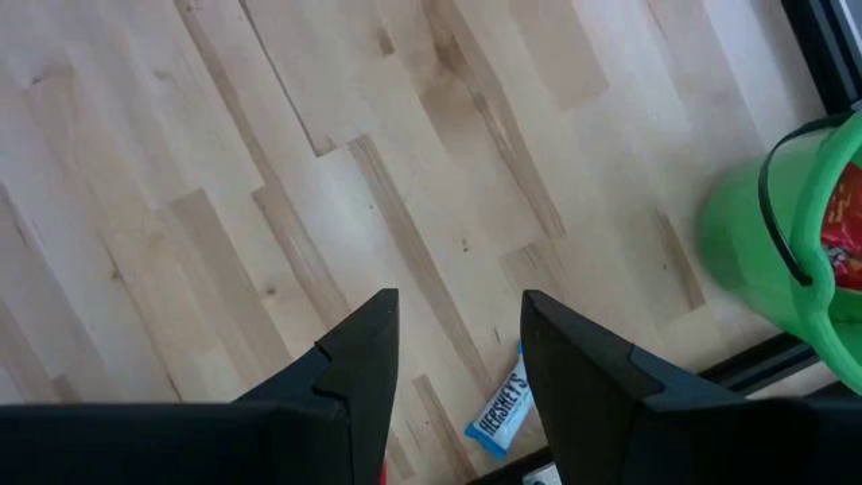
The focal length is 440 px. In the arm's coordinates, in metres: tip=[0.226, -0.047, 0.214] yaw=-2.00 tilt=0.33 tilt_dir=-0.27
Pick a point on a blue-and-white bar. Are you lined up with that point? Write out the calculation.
Blue-and-white bar: at (501, 414)
Where the gripper would land: (459, 253)
Offset right in the picture ≈ 0.032 m
Offset up in the picture ≈ -0.120 m
Picture right, in the arm's axes = (cos(yaw), sin(yaw)) = (cos(-2.00), sin(-2.00)) = (-0.416, -0.909)
Picture up, in the arm's axes = (-sin(yaw), cos(yaw)) = (0.909, -0.416)
Move = offset right × picture right + offset up × picture up = 0.032 × (-0.416, -0.909) + (-0.120) × (0.909, -0.416) = (-0.122, 0.021) m
Target = tip + move = (0.226, -0.047) + (-0.122, 0.021) = (0.104, -0.026) m
Distance to move = √((-0.122)² + 0.021²) = 0.124 m
Lined up (within 0.02 m)? 0.124 ≥ 0.02, so no
